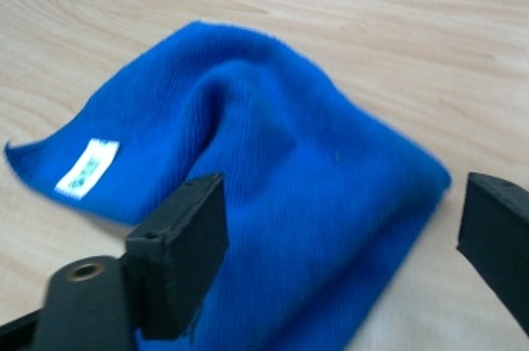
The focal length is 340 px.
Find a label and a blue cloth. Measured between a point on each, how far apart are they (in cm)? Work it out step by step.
Label: at (81, 179), depth ≈ 17.6 cm
Blue cloth: at (220, 104), depth ≈ 18.0 cm
Gap in the image plane ≈ 8.2 cm
Depth gap = 18.0 - 17.6 = 0.4 cm
Distance = √(gap in the image plane² + depth gap²) = √(8.2² + 0.4²) = 8.2 cm
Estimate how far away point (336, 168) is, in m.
0.168
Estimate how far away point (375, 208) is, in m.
0.152
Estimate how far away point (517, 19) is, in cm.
25.6
